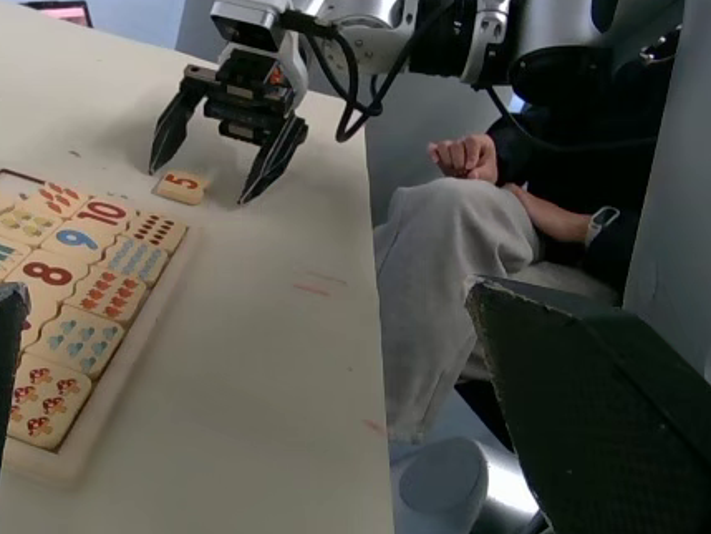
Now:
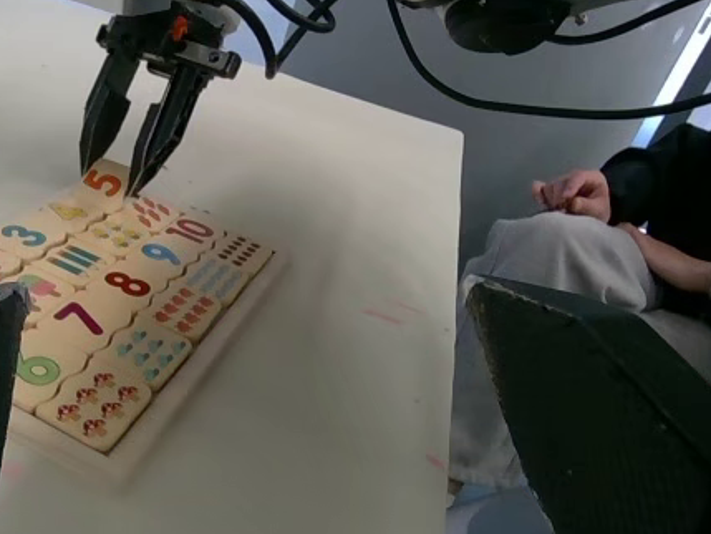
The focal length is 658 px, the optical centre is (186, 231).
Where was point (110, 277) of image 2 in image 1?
[28, 268]
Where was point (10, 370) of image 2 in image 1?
on the gripper
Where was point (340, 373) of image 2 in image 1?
[274, 348]
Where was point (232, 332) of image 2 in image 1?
[163, 316]
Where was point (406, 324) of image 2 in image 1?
[331, 293]
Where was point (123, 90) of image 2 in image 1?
moved
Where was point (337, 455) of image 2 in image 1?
[280, 429]
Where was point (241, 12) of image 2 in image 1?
moved
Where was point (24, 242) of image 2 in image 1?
out of view
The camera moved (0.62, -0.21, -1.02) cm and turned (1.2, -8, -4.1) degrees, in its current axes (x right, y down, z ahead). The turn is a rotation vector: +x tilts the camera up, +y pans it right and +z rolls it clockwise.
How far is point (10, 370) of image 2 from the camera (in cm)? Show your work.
In image 1: it moves with the camera, so can't triangulate
Depth ≈ 9.6 cm
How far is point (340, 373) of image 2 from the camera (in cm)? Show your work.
In image 1: (274, 348)
Lens distortion: small
With the camera's turn undone = (274, 348) rotated by (-1.2, 8, 4.1) degrees = (361, 375)
Disparity in x = 361 − 340 = 21 px
Pixels from centre = 361 − 186 = 175 px
Depth = (focal length × move right − pixels from centre × move ahead) ÷ disparity = (658 × 0.62 − 175 × (-1.02)) ÷ 21 = (407.96 − (-178.5)) ÷ 21 = 586.46 ÷ 21 = 27.9 cm
